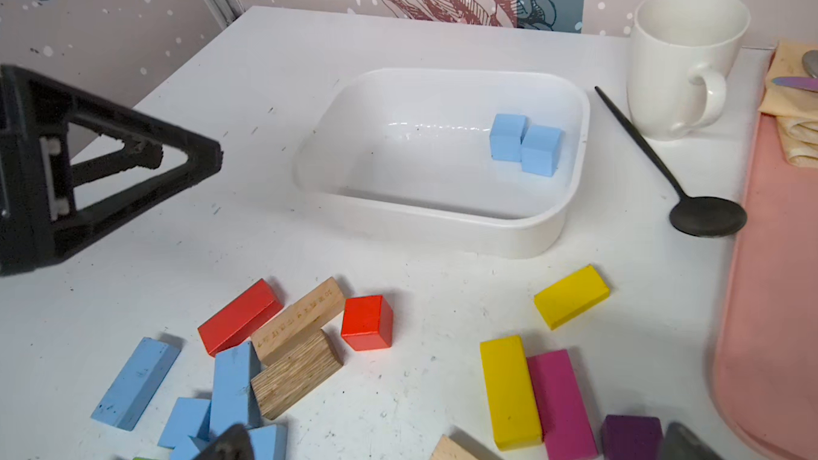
**Question:** the yellow bar located at (502, 354), width
Reply in plain English.
**Answer:** To fit around the yellow bar located at (502, 354), the fingers should spread 2.7 centimetres.

**Question:** Pick the nearer of the black spoon and the shallow white plastic tub. Reply in plain English.
**Answer:** In the depth comparison of the black spoon and the shallow white plastic tub, the closer one is the black spoon.

**Question:** Work out how far the white ceramic mug located at (691, 24) is from the yellow bar located at (502, 354). Reply in plain English.
**Answer:** From the white ceramic mug located at (691, 24) to the yellow bar located at (502, 354) it is 30.5 centimetres.

